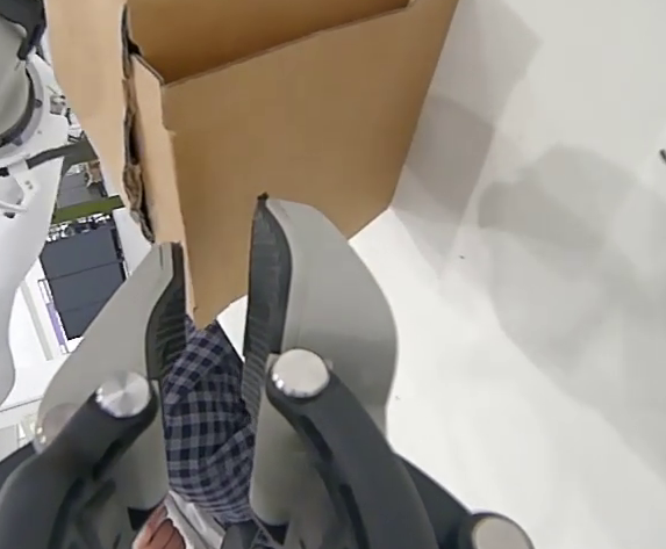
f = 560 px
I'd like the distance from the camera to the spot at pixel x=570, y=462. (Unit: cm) ~14.6cm
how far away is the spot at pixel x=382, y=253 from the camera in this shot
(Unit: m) ~0.199m
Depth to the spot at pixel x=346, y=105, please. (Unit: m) ~0.128m
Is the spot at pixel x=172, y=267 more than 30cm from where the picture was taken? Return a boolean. false
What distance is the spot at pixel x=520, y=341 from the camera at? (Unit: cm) ~14.9cm
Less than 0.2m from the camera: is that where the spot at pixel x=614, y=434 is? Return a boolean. true
